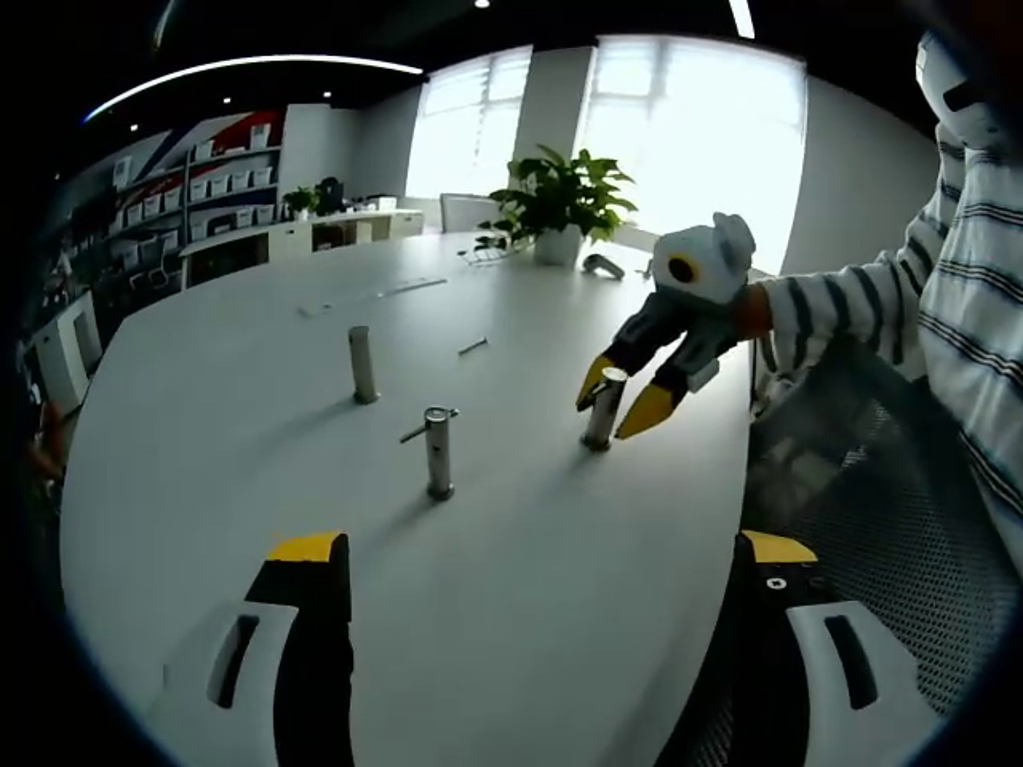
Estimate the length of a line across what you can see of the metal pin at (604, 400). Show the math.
Actual size ≈ 6.8 cm
Edge pixels: (592, 449), (613, 367)
Apparent size = sqrt((613 - 592)^2 + (449 - 367)^2) = 85 px
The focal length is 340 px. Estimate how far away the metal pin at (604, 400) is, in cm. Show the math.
Distance from the camera = focal length * actual size / apparent size = 340 * 6.8 / 85 = 27.2 cm
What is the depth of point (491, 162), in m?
2.831
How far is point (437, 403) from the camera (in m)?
0.288
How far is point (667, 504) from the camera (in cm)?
22.5
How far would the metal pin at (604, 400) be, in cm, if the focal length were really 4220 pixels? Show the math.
Distance from the camera = focal length * actual size / apparent size = 4220 * 6.8 / 85 = 337.6 cm
